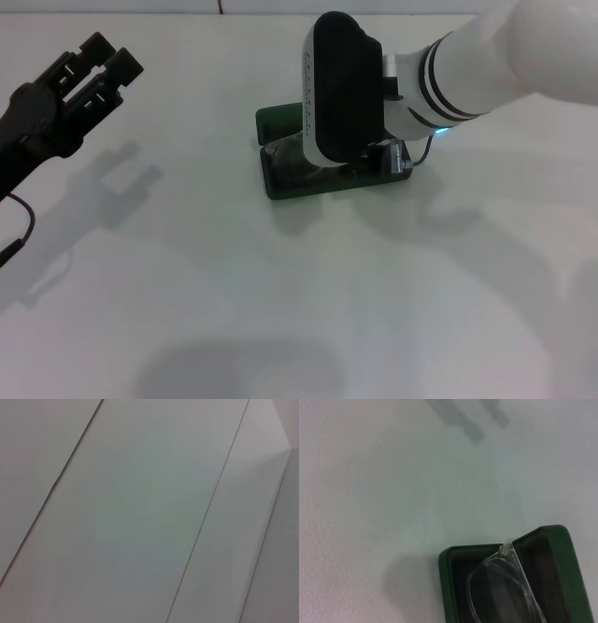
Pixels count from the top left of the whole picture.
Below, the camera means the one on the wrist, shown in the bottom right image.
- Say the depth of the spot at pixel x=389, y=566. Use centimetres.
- 22.7 cm
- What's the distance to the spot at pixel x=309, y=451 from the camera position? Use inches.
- 8.9 in
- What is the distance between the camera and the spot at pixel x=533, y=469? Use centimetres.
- 34.2 cm
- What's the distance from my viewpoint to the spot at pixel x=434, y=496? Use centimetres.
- 26.8 cm
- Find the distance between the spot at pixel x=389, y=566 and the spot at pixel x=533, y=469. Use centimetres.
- 21.0 cm
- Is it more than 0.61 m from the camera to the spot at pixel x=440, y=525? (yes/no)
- no
